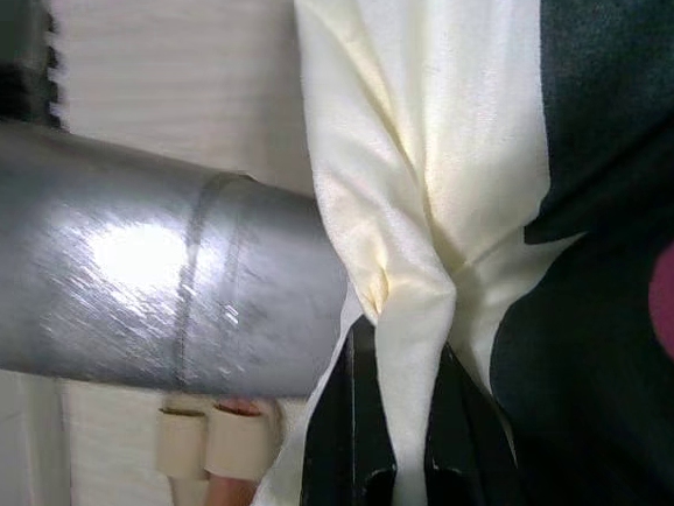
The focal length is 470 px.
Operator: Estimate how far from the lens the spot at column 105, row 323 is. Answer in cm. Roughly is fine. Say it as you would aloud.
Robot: thirteen centimetres
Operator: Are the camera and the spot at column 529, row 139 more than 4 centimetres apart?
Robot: yep
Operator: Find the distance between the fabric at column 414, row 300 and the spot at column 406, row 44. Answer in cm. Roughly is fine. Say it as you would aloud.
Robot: five centimetres
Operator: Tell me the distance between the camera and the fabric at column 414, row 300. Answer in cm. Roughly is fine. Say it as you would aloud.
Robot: eight centimetres
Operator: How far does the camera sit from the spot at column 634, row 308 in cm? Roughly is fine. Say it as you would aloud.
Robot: six centimetres
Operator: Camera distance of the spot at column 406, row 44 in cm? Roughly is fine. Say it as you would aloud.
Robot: nine centimetres
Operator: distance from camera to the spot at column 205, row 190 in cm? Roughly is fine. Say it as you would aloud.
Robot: twelve centimetres
